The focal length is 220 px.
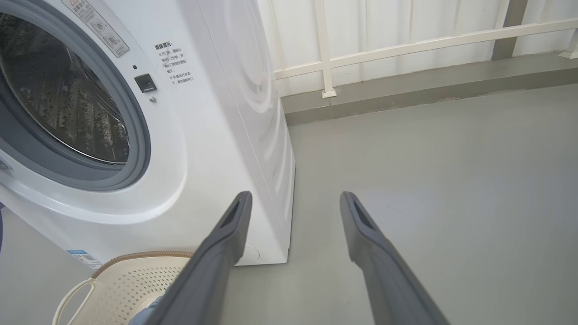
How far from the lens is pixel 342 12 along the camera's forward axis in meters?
0.847

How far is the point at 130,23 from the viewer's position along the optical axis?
22.0 centimetres

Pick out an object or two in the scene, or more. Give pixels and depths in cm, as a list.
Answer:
- white railing (407, 45): 88.1 cm
- basket (131, 280): 48.3 cm

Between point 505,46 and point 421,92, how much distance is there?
0.482m

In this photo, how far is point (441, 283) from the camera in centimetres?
40.9

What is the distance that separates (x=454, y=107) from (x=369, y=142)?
38.0cm

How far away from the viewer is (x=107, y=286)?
45.3cm

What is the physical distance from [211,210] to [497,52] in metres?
1.339

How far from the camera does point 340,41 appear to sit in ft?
2.985

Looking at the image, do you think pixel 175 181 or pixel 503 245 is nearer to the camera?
pixel 175 181

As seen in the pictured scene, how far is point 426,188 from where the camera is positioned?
580 mm

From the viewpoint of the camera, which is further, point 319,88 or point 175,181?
point 319,88

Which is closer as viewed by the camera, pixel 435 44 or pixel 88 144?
pixel 88 144

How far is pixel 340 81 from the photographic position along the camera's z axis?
106.1 centimetres

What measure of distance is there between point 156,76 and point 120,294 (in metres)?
0.500

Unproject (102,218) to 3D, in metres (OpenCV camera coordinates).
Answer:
(-0.385, 0.118, 0.442)

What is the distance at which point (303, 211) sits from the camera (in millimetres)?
618

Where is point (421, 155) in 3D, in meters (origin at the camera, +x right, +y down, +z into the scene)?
(0.408, -0.020, 0.676)
